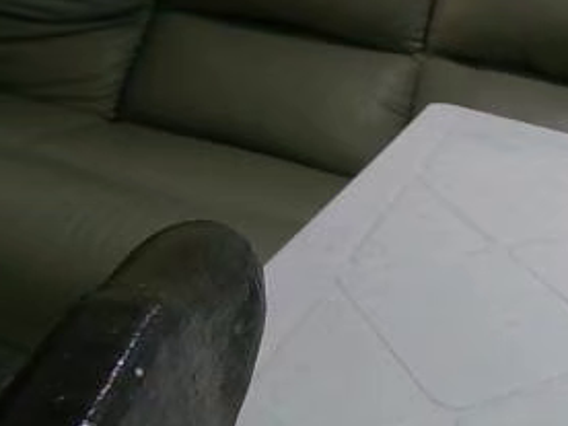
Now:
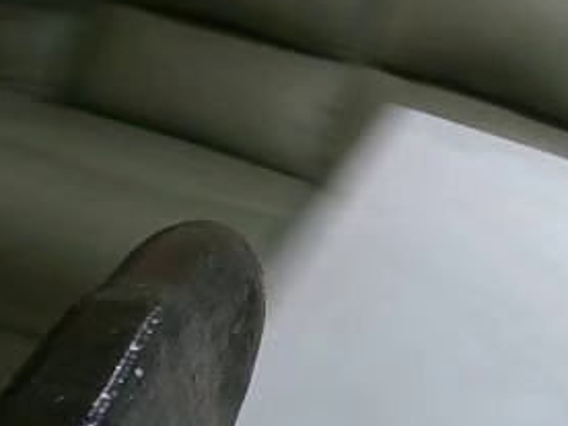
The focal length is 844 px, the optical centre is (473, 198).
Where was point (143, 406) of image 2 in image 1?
on the gripper
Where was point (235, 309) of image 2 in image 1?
on the gripper
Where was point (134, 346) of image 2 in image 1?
on the gripper
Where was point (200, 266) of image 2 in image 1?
on the gripper
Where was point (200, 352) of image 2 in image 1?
on the gripper
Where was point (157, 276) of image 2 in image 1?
on the gripper
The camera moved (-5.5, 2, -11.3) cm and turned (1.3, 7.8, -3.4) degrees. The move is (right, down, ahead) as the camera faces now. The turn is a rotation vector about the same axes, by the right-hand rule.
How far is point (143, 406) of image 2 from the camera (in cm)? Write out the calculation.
Same point in image 1: it moves with the camera, so can't triangulate
Depth by eye: about 6.7 cm
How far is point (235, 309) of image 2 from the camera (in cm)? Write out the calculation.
Same point in image 1: it moves with the camera, so can't triangulate
Depth by eye: about 9.0 cm
